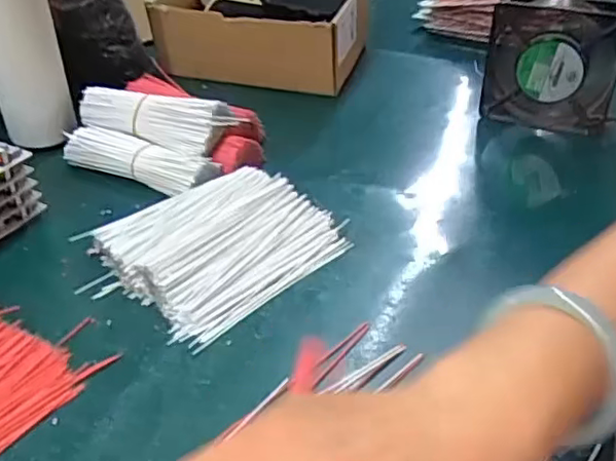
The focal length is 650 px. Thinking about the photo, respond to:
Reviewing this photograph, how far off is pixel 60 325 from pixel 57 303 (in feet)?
0.079

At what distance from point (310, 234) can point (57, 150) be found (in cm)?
28.0

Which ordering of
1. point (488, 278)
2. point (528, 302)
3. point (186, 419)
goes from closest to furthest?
point (528, 302) < point (186, 419) < point (488, 278)

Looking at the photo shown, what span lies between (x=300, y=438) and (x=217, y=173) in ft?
1.246

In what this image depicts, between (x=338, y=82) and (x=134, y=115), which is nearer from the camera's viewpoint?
(x=134, y=115)

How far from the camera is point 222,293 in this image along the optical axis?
1.493 feet

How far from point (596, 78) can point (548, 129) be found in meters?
0.068

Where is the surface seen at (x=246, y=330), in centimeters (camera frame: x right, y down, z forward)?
(-4.1, 6.6, 43.2)

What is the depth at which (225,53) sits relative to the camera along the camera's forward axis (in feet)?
2.376

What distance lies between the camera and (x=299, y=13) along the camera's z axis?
71.2cm

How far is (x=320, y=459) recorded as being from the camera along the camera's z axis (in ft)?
0.663

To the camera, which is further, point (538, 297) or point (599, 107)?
point (599, 107)

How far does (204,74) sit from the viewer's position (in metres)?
0.768

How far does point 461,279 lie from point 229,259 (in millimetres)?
170

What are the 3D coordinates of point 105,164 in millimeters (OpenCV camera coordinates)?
(-181, -59, 583)

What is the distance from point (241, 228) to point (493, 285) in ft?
0.633

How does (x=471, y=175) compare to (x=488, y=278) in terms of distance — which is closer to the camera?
(x=488, y=278)

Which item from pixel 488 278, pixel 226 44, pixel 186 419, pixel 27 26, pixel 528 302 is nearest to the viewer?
pixel 528 302

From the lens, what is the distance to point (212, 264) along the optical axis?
47.0 centimetres

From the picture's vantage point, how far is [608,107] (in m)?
0.607

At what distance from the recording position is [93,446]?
0.358 m

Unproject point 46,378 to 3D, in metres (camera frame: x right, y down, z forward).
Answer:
(-0.157, 0.089, 0.393)

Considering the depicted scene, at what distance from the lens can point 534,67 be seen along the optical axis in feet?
2.012
